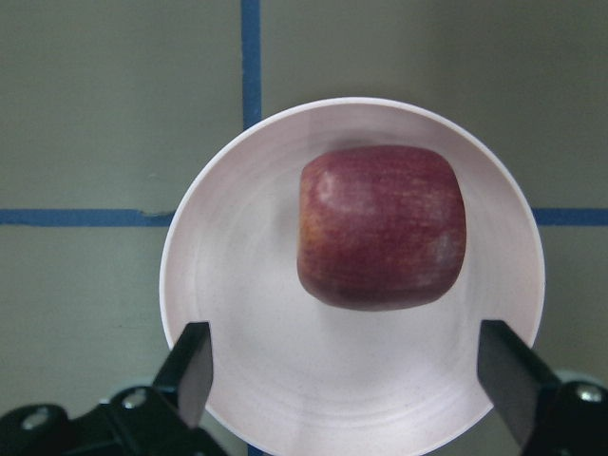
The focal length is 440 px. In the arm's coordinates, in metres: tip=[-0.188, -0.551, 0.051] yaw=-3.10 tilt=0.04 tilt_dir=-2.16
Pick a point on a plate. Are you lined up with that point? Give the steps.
Plate: at (317, 379)
Spot straight below the gripper: (339, 311)
Gap right in the image: about -0.010 m
Gap up in the image: about -0.065 m
Image right, in the arm's axes = (cos(yaw), sin(yaw)) = (cos(-3.10), sin(-3.10)) = (-0.999, -0.042)
Image up, in the arm's axes = (-sin(yaw), cos(yaw)) = (0.042, -0.999)
Move = gap right * image right + gap up * image up = -0.010 * (-0.999, -0.042) + (-0.065) * (0.042, -0.999) = (0.007, 0.065) m
New position = tip + move = (-0.188, -0.551) + (0.007, 0.065) = (-0.181, -0.486) m
Length of the move = sqrt(0.007^2 + 0.065^2) = 0.065 m
Lined up (within 0.02 m)? 0.065 >= 0.02, so no
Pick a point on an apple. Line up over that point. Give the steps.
Apple: at (383, 233)
Spot straight below the gripper: (339, 311)
Gap right in the image: about 0.014 m
Gap up in the image: about 0.034 m
Image right, in the arm's axes = (cos(yaw), sin(yaw)) = (cos(-3.10), sin(-3.10)) = (-0.999, -0.042)
Image up, in the arm's axes = (-sin(yaw), cos(yaw)) = (0.042, -0.999)
Move = gap right * image right + gap up * image up = 0.014 * (-0.999, -0.042) + 0.034 * (0.042, -0.999) = (-0.013, -0.035) m
New position = tip + move = (-0.188, -0.551) + (-0.013, -0.035) = (-0.201, -0.586) m
Length of the move = sqrt((-0.013)^2 + (-0.035)^2) = 0.037 m
Already lined up (within 0.02 m)? 0.037 >= 0.02, so no
